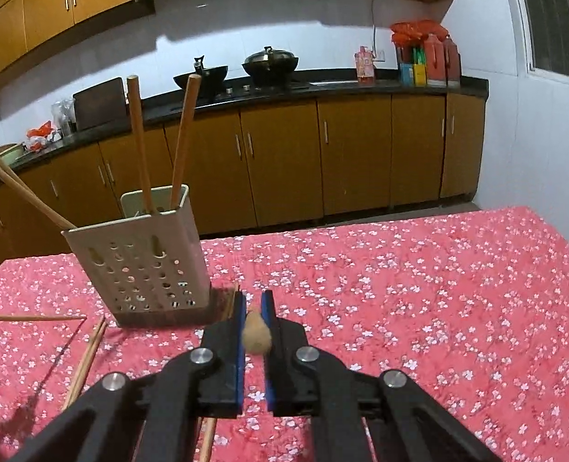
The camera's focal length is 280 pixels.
**Measure how far the surface at (97,24) and the surface at (447,203) are from each other.
(A) 256 cm (B) 146 cm**
A

**How far is the surface at (254,362) from the surface at (99,125)?
(A) 199 cm (B) 117 cm**
A

**How far from the camera would you say the surface at (447,203) is?
(A) 85 cm (B) 339 cm (C) 170 cm**
C

**Tell me the distance between the camera and the surface at (254,362).
(A) 116 cm (B) 25 cm (C) 54 cm**
B

